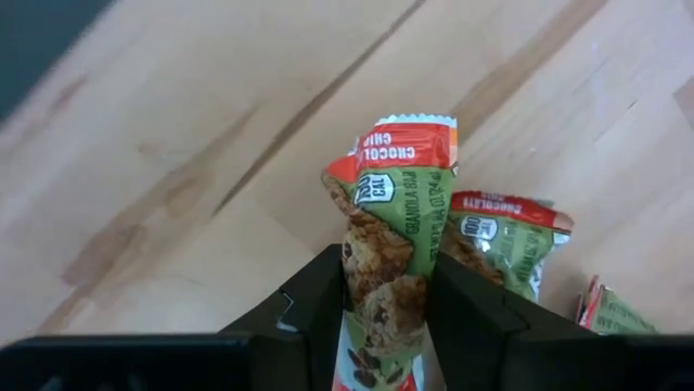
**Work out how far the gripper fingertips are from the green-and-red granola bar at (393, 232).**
About 2.6 centimetres.

